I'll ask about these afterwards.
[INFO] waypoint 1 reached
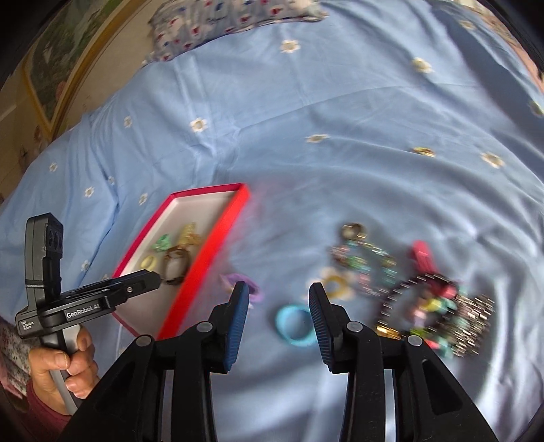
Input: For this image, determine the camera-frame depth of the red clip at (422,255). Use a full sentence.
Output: The camera is separated from the red clip at (422,255) by 0.151 meters.
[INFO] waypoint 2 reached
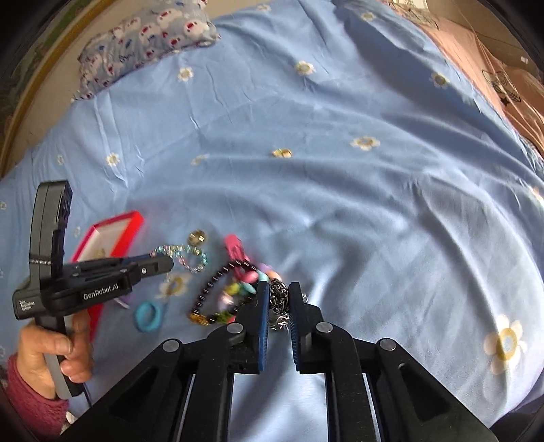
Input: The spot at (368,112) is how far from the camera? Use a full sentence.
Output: Seen from the camera, the spot at (368,112) lies at a depth of 0.355 meters.
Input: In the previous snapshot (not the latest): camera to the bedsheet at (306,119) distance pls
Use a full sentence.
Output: The bedsheet at (306,119) sits 0.414 meters from the camera.
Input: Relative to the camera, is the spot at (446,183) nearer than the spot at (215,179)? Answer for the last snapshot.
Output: Yes.
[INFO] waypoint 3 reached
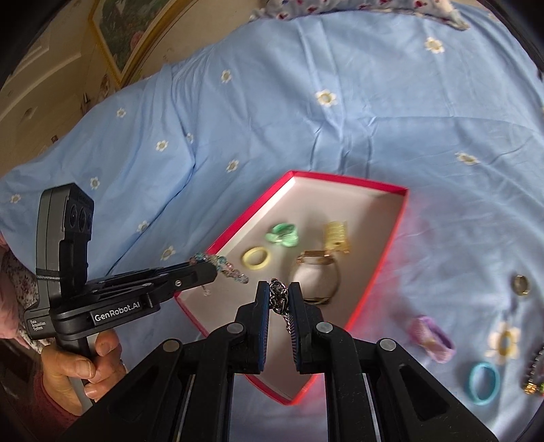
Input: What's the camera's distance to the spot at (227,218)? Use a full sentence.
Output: Relative to the camera, the spot at (227,218) sits at a depth of 0.406 meters.
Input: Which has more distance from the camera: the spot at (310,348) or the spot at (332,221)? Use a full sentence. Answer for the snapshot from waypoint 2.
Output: Between the spot at (332,221) and the spot at (310,348), the one lying at greater depth is the spot at (332,221).
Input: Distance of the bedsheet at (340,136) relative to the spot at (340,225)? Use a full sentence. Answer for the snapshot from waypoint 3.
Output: The actual distance between the spot at (340,225) and the bedsheet at (340,136) is close to 0.280 meters.
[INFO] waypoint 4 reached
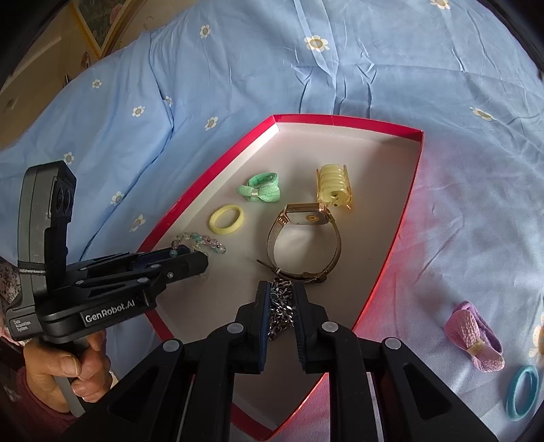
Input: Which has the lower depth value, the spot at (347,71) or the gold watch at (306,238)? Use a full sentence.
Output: Comparing the spot at (347,71) with the gold watch at (306,238), the nearer to the camera is the gold watch at (306,238).
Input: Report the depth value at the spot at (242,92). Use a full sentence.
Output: The photo places the spot at (242,92) at a depth of 0.407 meters.
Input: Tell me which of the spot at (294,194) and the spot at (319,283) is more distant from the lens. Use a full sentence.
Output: Of the spot at (294,194) and the spot at (319,283), the one sitting further away is the spot at (294,194).
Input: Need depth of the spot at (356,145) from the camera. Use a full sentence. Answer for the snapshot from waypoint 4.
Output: The camera is separated from the spot at (356,145) by 0.212 meters.
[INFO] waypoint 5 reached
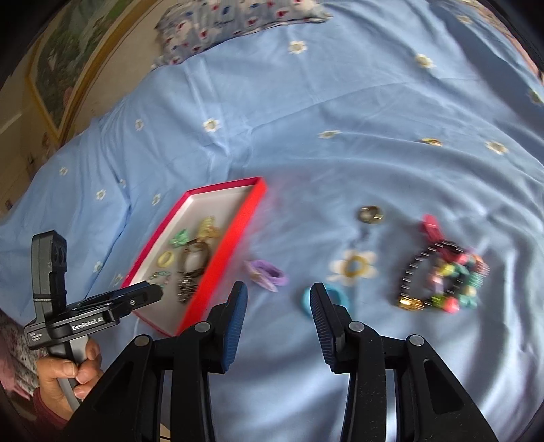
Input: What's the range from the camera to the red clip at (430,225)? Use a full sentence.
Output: From where the picture was taken, the red clip at (430,225) is about 0.158 meters away.
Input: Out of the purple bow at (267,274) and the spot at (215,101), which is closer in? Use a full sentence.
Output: For the purple bow at (267,274) versus the spot at (215,101), closer to the camera is the purple bow at (267,274).
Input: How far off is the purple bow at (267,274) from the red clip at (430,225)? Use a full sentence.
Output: The 3D distance between the red clip at (430,225) and the purple bow at (267,274) comes to 0.171 meters.
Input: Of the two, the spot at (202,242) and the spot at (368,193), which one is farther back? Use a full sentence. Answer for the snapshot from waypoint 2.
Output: Seen from the camera, of the spot at (202,242) and the spot at (368,193) the further one is the spot at (202,242).
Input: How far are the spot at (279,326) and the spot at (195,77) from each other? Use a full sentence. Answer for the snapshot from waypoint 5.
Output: A straight line from the spot at (279,326) to the spot at (195,77) would be 0.662 meters long.
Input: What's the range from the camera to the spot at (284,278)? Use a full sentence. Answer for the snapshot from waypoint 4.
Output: From where the picture was taken, the spot at (284,278) is about 0.145 meters away.
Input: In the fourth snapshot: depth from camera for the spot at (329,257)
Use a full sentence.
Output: The distance between the lens and the spot at (329,257) is 0.147 meters.
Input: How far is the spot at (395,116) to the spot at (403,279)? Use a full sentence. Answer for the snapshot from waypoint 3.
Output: The Euclidean distance from the spot at (395,116) to the spot at (403,279) measures 0.355 meters.
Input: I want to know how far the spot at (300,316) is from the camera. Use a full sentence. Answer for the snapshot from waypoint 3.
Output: The range from the camera to the spot at (300,316) is 0.084 meters.
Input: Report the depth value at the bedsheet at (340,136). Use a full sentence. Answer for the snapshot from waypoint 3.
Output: The depth at the bedsheet at (340,136) is 0.413 meters.
